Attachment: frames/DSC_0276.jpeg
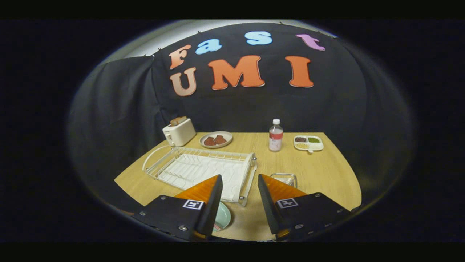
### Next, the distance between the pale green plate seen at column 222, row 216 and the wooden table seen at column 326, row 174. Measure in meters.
around 0.416 m

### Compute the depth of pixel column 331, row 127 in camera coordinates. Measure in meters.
around 0.648 m

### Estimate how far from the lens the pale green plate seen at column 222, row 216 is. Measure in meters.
around 0.264 m

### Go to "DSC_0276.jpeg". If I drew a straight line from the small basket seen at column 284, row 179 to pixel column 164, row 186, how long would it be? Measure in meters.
around 0.479 m

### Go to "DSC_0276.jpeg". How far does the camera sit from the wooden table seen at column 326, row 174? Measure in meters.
around 0.343 m

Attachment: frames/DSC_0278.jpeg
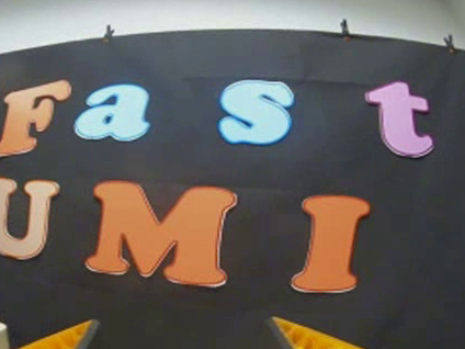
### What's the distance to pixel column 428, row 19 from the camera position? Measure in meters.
around 1.526 m

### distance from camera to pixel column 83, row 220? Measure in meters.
around 0.878 m

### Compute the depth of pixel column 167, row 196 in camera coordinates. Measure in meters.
around 0.880 m

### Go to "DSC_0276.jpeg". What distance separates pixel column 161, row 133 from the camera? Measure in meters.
around 1.042 m

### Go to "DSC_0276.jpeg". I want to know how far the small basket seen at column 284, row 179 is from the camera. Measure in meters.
around 0.351 m

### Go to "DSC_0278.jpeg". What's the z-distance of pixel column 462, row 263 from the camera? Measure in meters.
around 0.807 m

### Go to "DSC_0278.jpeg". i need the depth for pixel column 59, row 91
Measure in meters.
around 0.981 m

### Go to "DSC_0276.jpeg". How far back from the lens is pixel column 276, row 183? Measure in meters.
around 0.112 m

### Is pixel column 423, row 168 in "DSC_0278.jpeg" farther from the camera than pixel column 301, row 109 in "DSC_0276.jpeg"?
yes

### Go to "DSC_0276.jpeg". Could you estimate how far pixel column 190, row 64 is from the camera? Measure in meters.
around 0.719 m

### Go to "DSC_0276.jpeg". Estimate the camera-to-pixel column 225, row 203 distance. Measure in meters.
around 0.319 m

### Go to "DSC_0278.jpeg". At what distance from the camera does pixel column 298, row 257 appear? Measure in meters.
around 0.828 m

